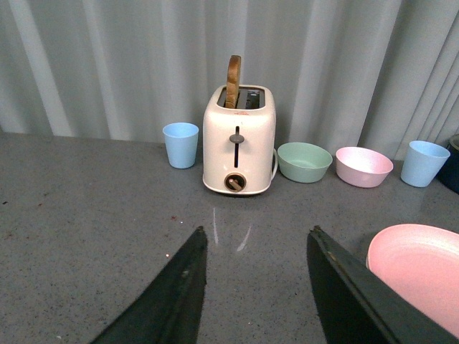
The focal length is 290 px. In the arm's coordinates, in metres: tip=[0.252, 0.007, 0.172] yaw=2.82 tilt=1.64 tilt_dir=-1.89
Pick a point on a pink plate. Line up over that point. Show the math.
Pink plate: at (413, 257)
Going straight down, the gripper lands: below the picture
Error right in the picture ≈ 0.278 m
Error up in the picture ≈ 0.249 m
Picture right, in the arm's axes = (cos(yaw), sin(yaw)) = (cos(2.82), sin(2.82)) = (-0.949, 0.316)
Picture up, in the arm's axes = (-sin(yaw), cos(yaw)) = (-0.316, -0.949)
Move = error right × picture right + error up × picture up = 0.278 × (-0.949, 0.316) + 0.249 × (-0.316, -0.949) = (-0.343, -0.148) m
Goal = tip + move = (0.252, 0.007) + (-0.343, -0.148) = (-0.091, -0.141) m
Length of the move = √((-0.343)² + (-0.148)²) = 0.374 m
Lined up before the move (within 0.02 m)? 0.374 ≥ 0.02, so no
